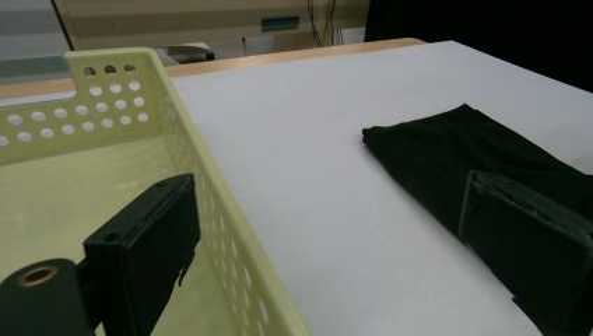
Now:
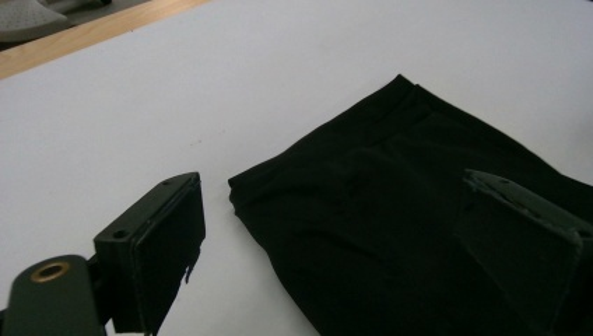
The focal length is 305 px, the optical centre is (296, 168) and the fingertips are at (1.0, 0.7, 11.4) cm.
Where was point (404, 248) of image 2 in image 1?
[465, 172]
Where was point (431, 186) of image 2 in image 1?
[483, 150]
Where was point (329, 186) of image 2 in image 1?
[423, 138]
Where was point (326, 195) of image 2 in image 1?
[421, 142]
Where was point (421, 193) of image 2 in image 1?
[477, 151]
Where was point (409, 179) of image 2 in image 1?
[470, 144]
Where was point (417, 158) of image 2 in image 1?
[475, 138]
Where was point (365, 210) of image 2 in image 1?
[443, 154]
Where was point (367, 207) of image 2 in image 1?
[444, 153]
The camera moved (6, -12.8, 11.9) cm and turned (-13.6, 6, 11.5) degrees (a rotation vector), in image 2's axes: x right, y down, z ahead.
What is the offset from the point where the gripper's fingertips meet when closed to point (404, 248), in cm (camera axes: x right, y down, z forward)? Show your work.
Same point in image 1: (465, 172)
Lens distortion: small
Corrected for the turn = (465, 172) rotated by (13.6, -6, -11.5) degrees = (421, 70)
Shift in y = 70 - 248 = -178 px
Pixels from centre = 70 - 168 = -98 px
Depth = (focal length · move down - pixels from centre · move ahead) / shift = (305 · (-12.8) - (-98) · 11.9) / (-178) = (-3904 - (-1166.2)) / (-178) = -2737.8 / (-178) = 15.4 cm
Right of the camera = (x - centre x) · depth / focal length = (404 - 296) · 15.4 / 305 = 5.5 cm
Down from the camera = (y - centre y) · depth / focal length = (248 - 168) · 15.4 / 305 = 4.0 cm
Offset = (right, down, depth) - fingertips = (5.5, 4.0, 15.4) - (1.0, 0.7, 11.4) = (4.5, 3.3, 4.0) cm
Is that point where the fingertips would close? no
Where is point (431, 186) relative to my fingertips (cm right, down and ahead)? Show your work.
Same point in image 1: (483, 150)
Lens distortion: small
Corrected for the turn = (483, 150) rotated by (13.6, -6, -11.5) degrees = (436, 44)
Shift in y = 44 - 186 = -142 px
Pixels from centre = 44 - 168 = -124 px
Depth = (focal length · move down - pixels from centre · move ahead) / shift = (305 · (-12.8) - (-124) · 11.9) / (-142) = (-3904 - (-1475.6)) / (-142) = -2428.4 / (-142) = 17.1 cm
Right of the camera = (x - centre x) · depth / focal length = (431 - 296) · 17.1 / 305 = 7.6 cm
Down from the camera = (y - centre y) · depth / focal length = (186 - 168) · 17.1 / 305 = 1.0 cm
Offset = (right, down, depth) - fingertips = (7.6, 1.0, 17.1) - (1.0, 0.7, 11.4) = (6.6, 0.3, 5.7) cm
Is that point where the fingertips would close? no
